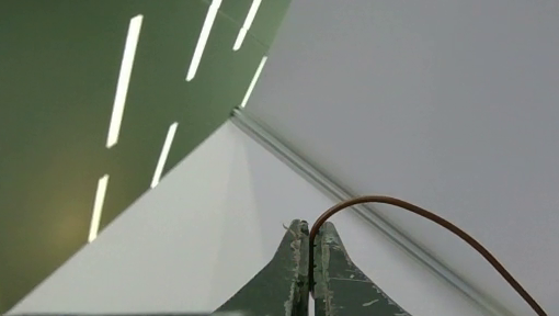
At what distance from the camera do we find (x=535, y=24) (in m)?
0.71

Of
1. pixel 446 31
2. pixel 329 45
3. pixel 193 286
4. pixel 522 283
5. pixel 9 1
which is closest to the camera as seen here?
pixel 446 31

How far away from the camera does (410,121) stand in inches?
36.15

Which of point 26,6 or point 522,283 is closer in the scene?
point 522,283

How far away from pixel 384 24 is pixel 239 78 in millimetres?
2913

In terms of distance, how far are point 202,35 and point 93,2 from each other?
71.9cm

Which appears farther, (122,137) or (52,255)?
(122,137)

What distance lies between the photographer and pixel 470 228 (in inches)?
38.80

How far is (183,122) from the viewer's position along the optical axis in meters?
3.40

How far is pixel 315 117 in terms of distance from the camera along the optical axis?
40.69 inches

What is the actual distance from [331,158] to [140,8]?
245.2 centimetres

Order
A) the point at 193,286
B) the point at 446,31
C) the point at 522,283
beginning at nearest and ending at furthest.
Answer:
the point at 446,31, the point at 193,286, the point at 522,283

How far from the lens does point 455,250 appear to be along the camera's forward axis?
1.04 meters

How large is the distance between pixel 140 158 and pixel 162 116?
1.030ft

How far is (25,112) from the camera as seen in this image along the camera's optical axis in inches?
99.48

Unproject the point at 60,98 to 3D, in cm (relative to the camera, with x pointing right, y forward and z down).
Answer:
(-118.2, 266.5, -32.3)

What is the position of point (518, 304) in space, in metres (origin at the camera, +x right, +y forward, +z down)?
(0.551, 1.036, 0.336)

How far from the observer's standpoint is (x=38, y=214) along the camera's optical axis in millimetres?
2588

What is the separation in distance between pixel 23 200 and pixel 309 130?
202.5 cm

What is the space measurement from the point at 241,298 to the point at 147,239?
833 mm

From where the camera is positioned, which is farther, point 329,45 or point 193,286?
point 329,45

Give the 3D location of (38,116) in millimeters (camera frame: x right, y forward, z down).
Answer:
(-1255, 2573, -214)

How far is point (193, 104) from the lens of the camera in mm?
3437
